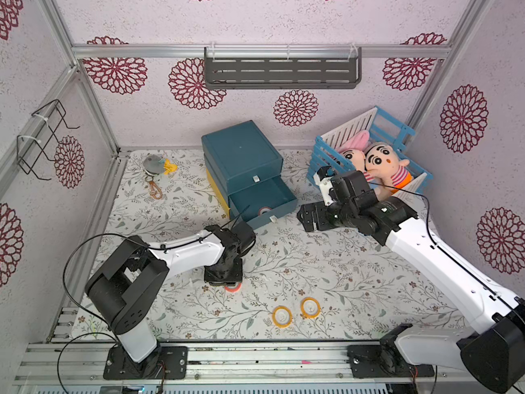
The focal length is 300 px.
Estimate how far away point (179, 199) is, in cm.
108.6
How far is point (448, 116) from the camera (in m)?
1.002
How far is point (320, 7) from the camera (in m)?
0.872
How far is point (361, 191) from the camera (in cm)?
59.4
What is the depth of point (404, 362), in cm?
63.8
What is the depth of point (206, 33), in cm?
92.4
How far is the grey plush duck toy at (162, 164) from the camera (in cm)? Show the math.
Real size: about 13.3 cm
Edges: (144, 162), (179, 167)
Size in the image = sqrt((179 - 144)^2 + (167 - 162)^2) = 35 px
Depth = focal length * real size / size in the image = 300 * 13.3 / 35 = 114.0 cm
